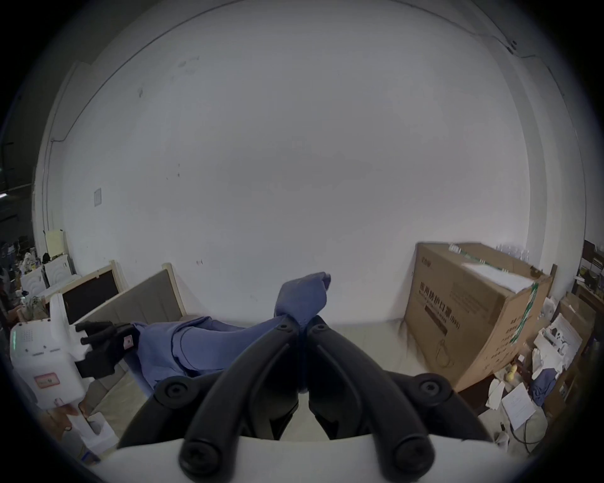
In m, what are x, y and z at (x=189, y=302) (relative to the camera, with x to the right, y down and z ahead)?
(-0.808, 0.434, 1.085)

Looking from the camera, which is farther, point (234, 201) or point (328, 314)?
point (328, 314)

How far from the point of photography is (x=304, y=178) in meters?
0.833

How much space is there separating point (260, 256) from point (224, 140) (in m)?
0.670

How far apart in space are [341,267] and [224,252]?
0.661 m

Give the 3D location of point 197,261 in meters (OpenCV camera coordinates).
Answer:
(-0.654, 0.120, 0.996)

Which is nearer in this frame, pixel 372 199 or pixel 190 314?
pixel 372 199

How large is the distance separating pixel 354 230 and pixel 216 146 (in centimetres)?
86.6

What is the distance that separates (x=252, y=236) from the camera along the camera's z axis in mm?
930

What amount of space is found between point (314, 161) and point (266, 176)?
9.86 inches

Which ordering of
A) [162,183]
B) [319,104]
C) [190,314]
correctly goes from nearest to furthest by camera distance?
1. [319,104]
2. [162,183]
3. [190,314]

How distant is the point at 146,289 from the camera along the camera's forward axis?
2.452ft

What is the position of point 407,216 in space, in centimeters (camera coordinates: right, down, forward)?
(56.2, -13.5, 83.6)

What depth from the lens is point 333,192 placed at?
84.0 centimetres

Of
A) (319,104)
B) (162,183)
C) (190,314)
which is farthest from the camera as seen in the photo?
(190,314)

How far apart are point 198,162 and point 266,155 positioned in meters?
0.413

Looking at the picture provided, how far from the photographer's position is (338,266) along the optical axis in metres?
0.937

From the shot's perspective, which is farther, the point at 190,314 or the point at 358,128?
the point at 190,314

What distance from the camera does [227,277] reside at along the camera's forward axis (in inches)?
39.57

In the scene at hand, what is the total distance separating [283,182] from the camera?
84.6 centimetres

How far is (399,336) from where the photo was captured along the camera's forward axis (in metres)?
0.788

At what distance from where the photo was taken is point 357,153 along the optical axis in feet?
2.560

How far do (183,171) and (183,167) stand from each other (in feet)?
0.069
